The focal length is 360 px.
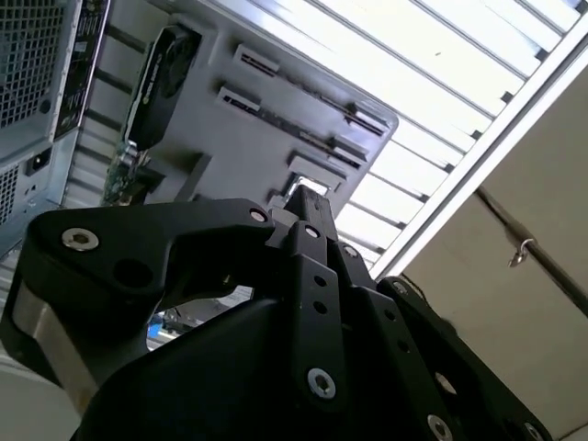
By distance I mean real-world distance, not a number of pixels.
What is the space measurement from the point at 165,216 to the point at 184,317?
0.19m

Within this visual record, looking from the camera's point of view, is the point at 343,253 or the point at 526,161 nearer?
the point at 343,253

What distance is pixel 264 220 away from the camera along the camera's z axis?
0.369 ft

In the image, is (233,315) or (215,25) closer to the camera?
(233,315)

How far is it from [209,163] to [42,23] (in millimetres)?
164

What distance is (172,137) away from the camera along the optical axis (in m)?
0.34

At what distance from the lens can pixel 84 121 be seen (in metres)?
0.34

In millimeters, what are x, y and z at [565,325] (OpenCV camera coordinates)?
(1258, 490, 1661)

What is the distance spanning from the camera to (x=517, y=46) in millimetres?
311

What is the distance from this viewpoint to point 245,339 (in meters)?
0.07

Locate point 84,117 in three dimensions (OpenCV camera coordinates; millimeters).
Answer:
(-196, -97, 340)

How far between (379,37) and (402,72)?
0.04 m

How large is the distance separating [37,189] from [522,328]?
75.99 inches

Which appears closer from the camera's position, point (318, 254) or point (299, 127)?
point (318, 254)

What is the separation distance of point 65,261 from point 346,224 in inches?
13.84

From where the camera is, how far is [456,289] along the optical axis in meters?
1.53

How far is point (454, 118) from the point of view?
0.34 metres

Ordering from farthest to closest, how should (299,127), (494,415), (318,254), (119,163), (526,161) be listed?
(526,161) → (299,127) → (119,163) → (318,254) → (494,415)

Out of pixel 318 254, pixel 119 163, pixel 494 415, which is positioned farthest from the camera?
pixel 119 163

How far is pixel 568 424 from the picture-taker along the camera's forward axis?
210.5cm

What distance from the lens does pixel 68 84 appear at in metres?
0.28

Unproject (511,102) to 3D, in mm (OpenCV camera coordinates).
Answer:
(204, -109, 336)

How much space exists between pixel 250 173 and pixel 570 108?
1235 millimetres
